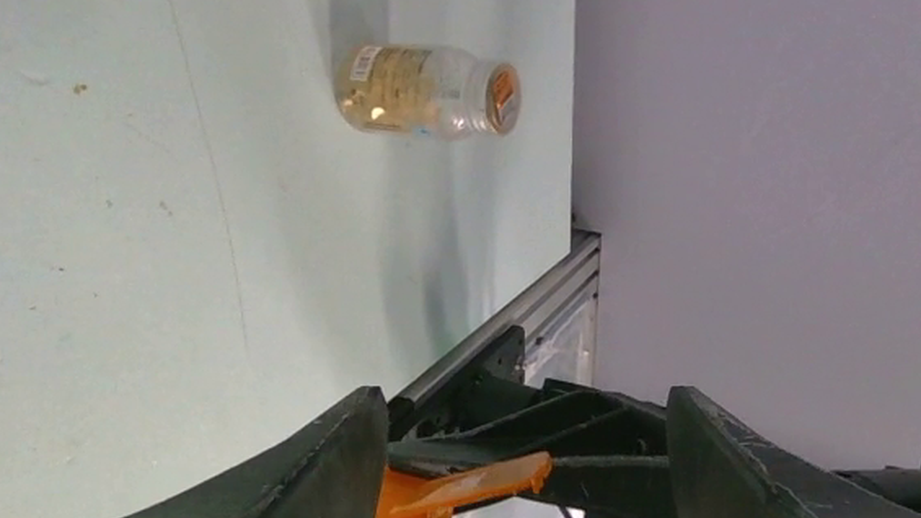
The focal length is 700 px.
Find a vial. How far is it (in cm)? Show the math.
Pixel: (411, 90)
Endpoints: (334, 92), (519, 92)
Apparent size = 519 − 334 = 185 px
Actual size ≈ 10.3 cm
Depth = focal length × actual size / apparent size = 700 × 10.3 / 185 = 39.0 cm
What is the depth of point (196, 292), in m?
0.33
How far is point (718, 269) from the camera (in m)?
0.78
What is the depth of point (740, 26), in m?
0.67
